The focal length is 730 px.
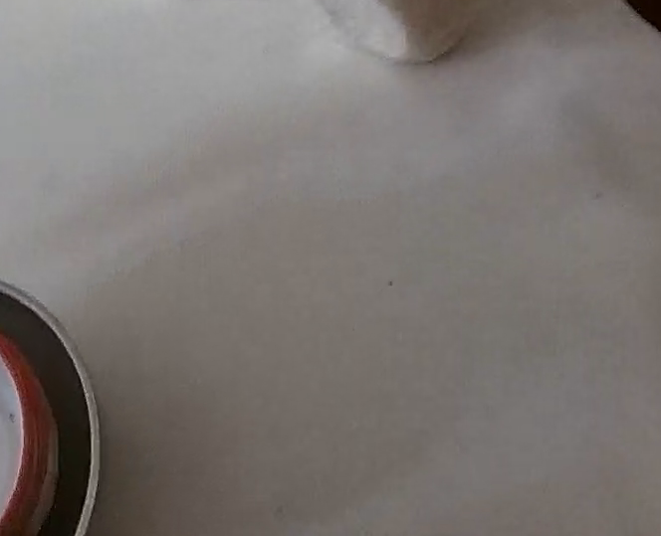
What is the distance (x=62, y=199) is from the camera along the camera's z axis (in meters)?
0.301

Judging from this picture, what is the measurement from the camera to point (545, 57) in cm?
33.6

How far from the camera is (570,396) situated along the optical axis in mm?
257

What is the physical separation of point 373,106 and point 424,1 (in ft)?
0.177

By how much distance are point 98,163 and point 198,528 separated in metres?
0.165

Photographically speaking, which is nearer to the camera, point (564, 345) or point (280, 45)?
point (564, 345)

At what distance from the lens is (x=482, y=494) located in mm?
240

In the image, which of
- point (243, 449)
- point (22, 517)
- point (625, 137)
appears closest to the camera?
point (22, 517)

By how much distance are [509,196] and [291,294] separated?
100 millimetres

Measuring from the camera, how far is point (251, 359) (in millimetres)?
265

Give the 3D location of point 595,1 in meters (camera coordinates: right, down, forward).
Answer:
(0.141, -0.145, 0.357)

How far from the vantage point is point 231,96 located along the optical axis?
0.326 metres

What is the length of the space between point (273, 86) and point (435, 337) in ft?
0.459

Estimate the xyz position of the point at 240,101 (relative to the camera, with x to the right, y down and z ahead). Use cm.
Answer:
(-4.0, -7.5, 32.4)

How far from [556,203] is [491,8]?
11.9 centimetres

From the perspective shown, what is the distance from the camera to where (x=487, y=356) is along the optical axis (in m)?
0.265

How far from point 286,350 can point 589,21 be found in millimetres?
234

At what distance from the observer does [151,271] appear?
283mm

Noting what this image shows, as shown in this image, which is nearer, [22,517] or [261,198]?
[22,517]

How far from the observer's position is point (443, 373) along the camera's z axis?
0.262 metres

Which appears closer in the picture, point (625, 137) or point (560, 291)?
point (560, 291)

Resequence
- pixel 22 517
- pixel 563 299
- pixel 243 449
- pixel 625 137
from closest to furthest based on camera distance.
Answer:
1. pixel 22 517
2. pixel 243 449
3. pixel 563 299
4. pixel 625 137

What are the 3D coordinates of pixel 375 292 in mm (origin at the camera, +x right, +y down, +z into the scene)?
(17, 9, 277)
